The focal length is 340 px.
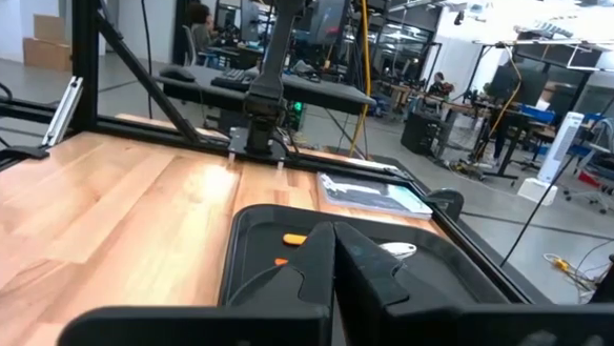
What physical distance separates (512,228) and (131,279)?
150.04 inches

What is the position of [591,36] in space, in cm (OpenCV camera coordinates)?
(409.3, -196.6, 489.0)

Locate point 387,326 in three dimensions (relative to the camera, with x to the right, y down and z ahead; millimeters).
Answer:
(15, 28, 61)

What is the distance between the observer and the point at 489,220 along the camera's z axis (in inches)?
136.74

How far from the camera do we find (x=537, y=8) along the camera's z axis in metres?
5.024

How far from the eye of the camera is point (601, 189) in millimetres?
5255

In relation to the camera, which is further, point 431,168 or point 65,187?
point 431,168

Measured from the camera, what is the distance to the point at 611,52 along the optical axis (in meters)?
4.871

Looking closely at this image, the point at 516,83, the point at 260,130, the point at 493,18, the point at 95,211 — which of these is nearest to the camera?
the point at 95,211

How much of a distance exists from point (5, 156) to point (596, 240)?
4.771m

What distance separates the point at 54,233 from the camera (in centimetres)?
39.5

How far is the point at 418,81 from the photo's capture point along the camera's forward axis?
5.663 metres

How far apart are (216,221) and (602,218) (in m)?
5.706

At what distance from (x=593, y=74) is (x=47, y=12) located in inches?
317.80

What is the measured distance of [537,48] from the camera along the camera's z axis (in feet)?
16.894

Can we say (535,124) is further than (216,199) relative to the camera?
Yes

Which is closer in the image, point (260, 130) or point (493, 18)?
point (260, 130)

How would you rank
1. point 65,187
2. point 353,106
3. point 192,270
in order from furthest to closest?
point 353,106 > point 65,187 > point 192,270

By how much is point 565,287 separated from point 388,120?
162.75 inches

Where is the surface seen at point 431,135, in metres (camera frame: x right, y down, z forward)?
(1.970, -0.598, 5.383)

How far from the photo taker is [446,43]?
18.093ft

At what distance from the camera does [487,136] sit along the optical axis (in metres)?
5.002

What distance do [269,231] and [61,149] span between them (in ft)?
1.415
